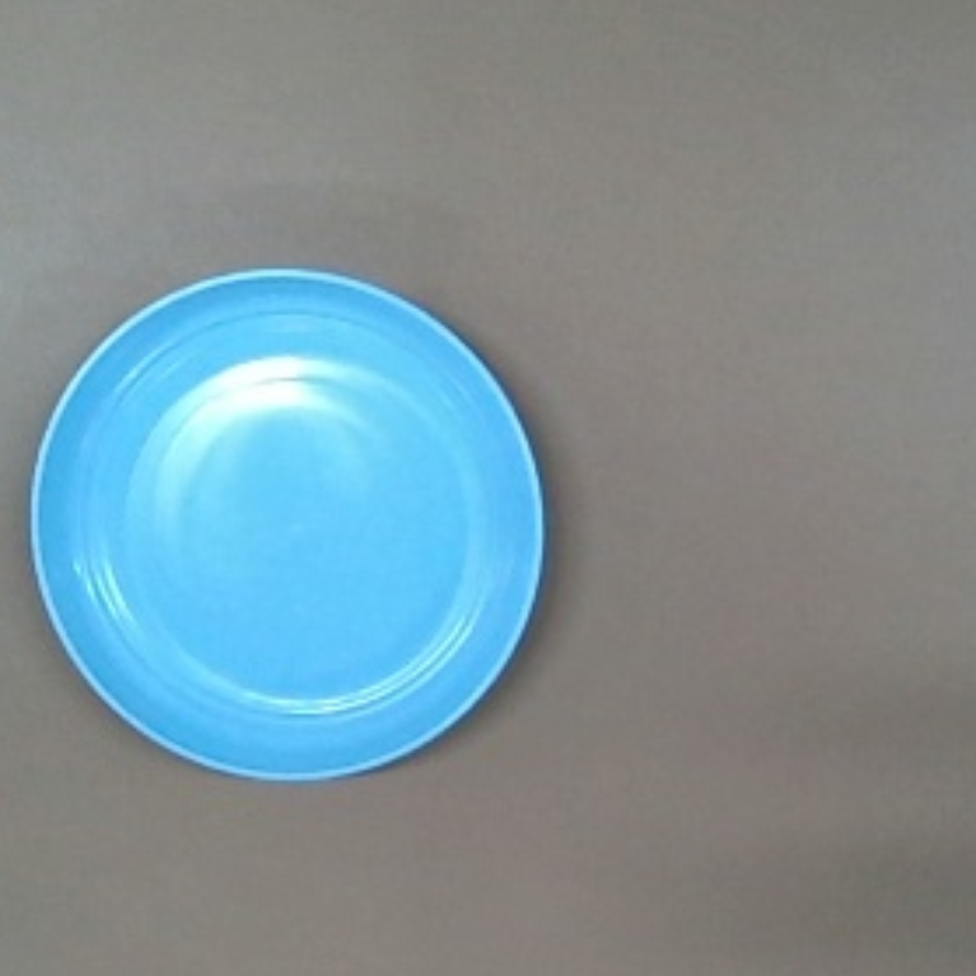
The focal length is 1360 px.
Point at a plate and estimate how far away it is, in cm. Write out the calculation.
Position in the image: (285, 481)
Opposite edges: (33, 524), (543, 524)
Span in the image = 543 − 33 = 510 px
Physical span ≈ 20.0 cm
Depth = focal length × physical span / span in the image = 1360 × 20.0 / 510 = 53.3 cm
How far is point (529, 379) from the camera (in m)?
0.540
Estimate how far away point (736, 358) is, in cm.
53.9
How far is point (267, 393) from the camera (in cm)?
53.3
